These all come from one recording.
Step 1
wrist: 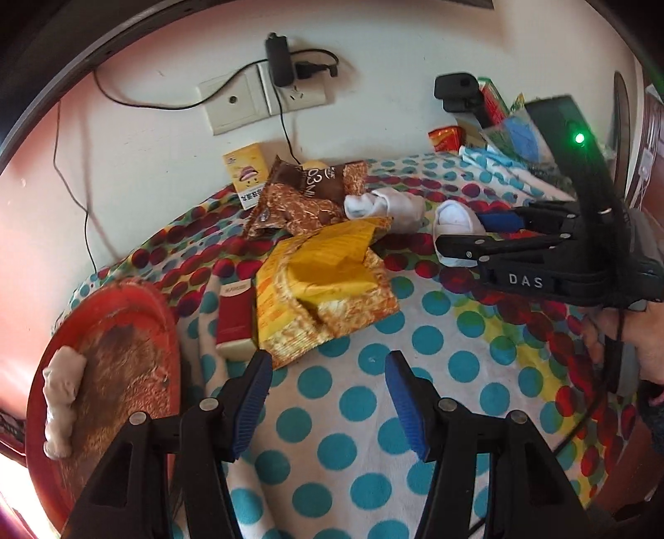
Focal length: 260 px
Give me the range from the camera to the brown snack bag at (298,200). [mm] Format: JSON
{"estimate_mm": 224}
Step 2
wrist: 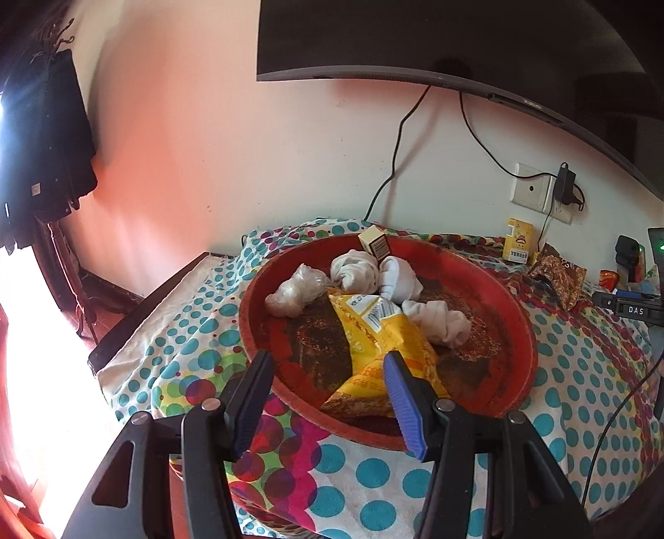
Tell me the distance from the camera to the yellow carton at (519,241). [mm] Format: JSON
{"estimate_mm": 394}
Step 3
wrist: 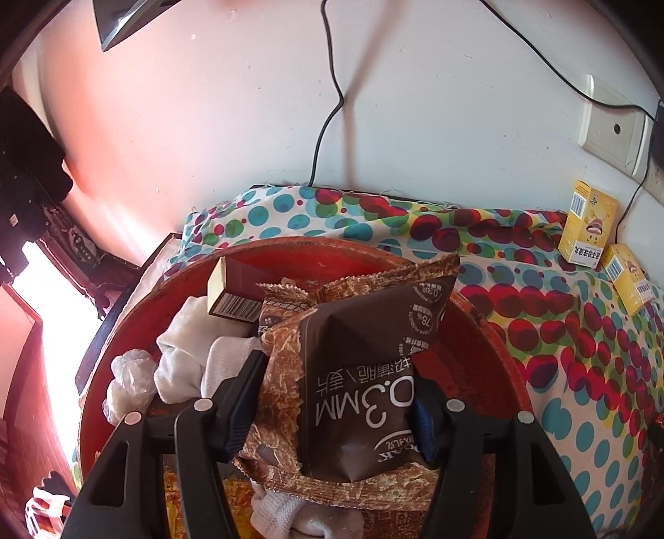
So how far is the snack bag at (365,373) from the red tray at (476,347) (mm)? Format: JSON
{"estimate_mm": 87}
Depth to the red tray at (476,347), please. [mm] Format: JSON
{"estimate_mm": 130}
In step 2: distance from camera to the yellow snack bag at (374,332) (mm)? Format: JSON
{"estimate_mm": 186}
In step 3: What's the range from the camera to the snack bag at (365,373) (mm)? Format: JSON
{"estimate_mm": 85}
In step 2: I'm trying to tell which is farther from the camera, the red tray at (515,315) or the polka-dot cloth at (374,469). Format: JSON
{"estimate": "red tray"}
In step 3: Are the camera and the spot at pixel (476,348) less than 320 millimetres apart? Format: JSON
{"estimate": true}
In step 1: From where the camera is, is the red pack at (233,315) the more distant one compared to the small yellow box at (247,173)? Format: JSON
{"estimate": false}
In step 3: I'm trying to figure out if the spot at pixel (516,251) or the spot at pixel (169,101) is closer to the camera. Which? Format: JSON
{"estimate": "spot at pixel (516,251)"}
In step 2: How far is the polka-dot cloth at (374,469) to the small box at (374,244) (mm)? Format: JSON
{"estimate_mm": 257}
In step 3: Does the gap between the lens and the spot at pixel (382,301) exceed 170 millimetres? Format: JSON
{"estimate": false}
